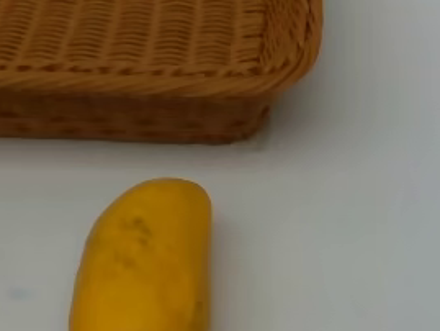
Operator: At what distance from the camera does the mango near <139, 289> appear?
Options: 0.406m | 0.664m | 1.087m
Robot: 0.406m
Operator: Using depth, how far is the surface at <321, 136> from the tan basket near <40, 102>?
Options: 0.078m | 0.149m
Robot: 0.149m
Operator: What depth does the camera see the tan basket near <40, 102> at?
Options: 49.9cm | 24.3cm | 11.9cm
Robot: 49.9cm
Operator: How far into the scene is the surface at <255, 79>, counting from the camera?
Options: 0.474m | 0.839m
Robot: 0.474m
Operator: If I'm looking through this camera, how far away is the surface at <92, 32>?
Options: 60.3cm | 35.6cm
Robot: 60.3cm
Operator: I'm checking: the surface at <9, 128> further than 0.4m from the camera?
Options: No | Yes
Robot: Yes
